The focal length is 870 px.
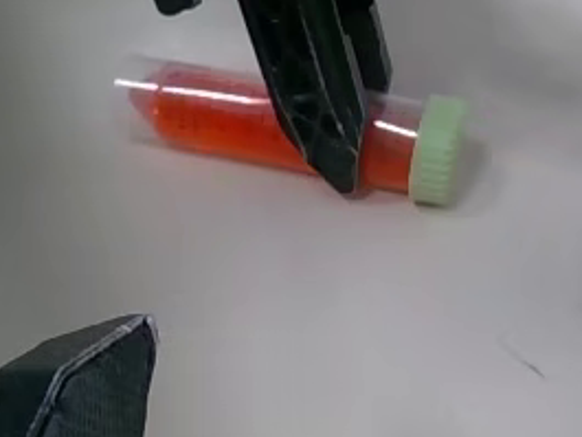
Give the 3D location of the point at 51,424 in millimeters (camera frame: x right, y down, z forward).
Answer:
(-19, 16, 70)

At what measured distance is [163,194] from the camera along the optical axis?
0.919ft

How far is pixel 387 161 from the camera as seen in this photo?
0.274 meters

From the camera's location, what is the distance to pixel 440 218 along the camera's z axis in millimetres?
278

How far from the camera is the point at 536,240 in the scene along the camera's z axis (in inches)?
10.72

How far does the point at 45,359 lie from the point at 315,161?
20.0 cm

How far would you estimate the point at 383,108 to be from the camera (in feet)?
0.912

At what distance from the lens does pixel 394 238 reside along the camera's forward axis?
0.885ft

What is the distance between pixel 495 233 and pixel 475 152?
0.041 meters

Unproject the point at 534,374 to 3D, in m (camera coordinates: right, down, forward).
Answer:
(0.067, 0.042, 0.233)

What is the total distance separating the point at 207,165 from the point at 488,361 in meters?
0.114

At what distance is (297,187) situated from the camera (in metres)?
0.285

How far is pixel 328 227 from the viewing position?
0.892 ft

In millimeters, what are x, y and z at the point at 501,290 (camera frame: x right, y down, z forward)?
(63, 21, 256)

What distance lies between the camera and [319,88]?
10.28 inches
